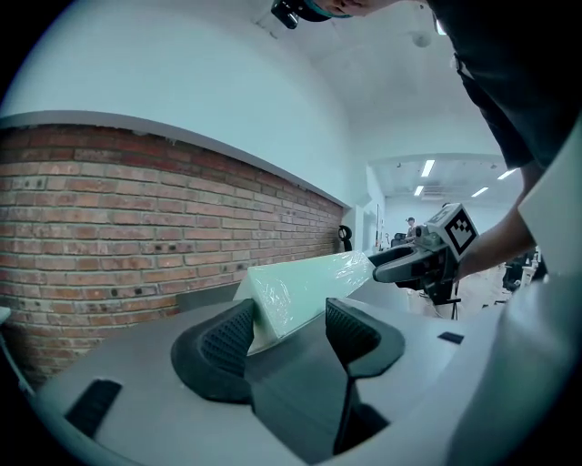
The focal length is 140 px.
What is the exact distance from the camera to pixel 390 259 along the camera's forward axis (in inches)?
9.37

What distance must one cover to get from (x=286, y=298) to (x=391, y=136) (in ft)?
8.160

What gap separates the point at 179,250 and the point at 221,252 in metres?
0.202

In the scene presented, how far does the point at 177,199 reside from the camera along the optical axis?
48.2 centimetres

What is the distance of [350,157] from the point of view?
5.873 ft

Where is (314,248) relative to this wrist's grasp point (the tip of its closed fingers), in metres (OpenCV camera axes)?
(0.194, 0.119, 1.214)

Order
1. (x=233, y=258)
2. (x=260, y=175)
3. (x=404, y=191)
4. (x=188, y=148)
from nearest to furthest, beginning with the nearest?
(x=188, y=148)
(x=233, y=258)
(x=260, y=175)
(x=404, y=191)

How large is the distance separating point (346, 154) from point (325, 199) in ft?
2.627

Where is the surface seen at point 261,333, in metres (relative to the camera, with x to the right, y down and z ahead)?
(-0.025, 0.080, 0.091)

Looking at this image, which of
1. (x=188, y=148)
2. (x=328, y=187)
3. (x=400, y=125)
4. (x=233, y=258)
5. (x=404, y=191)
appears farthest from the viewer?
(x=404, y=191)

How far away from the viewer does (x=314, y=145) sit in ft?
3.390

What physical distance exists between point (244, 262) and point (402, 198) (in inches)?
271.70

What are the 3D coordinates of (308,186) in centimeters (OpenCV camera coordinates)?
(12.1, -36.2, 105.9)

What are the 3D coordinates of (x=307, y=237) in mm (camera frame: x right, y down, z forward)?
(129, 52, 1235)

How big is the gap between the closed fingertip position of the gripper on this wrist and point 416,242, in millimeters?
236

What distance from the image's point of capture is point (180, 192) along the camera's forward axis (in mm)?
488

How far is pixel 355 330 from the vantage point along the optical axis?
0.062 meters

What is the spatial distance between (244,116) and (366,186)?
5.603 feet

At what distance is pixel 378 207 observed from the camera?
267.4 centimetres

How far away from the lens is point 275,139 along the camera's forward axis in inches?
28.26

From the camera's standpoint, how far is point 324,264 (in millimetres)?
138

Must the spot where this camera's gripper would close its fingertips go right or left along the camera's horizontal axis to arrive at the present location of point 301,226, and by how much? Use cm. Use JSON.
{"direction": "right", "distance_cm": 5.9}

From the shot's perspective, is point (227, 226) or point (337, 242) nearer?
point (227, 226)

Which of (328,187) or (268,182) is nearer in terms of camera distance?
(268,182)

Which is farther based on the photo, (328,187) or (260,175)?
(328,187)

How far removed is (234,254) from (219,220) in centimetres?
19.7

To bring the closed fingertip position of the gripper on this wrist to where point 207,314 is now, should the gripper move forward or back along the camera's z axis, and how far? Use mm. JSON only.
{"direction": "back", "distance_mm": 47}
